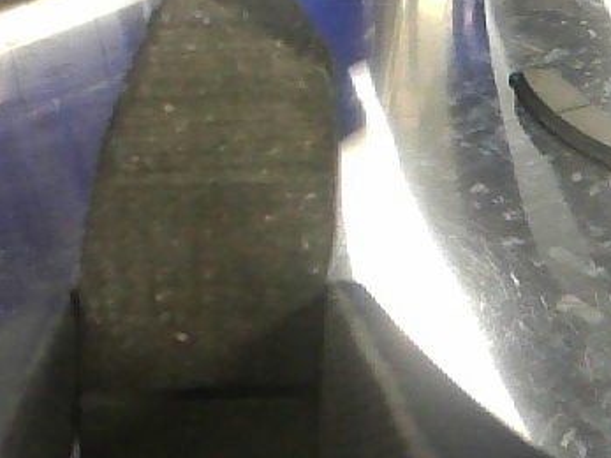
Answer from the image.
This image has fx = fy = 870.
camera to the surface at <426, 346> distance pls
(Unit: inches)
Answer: 17.9 inches
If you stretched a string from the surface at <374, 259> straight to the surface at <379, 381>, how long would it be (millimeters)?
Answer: 405 millimeters
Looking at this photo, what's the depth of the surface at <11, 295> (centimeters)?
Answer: 44.3 centimeters
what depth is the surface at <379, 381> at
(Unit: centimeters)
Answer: 9.2 centimeters
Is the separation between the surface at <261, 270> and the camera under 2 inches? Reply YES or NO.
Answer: NO
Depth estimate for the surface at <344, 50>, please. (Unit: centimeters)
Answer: 65.5 centimeters
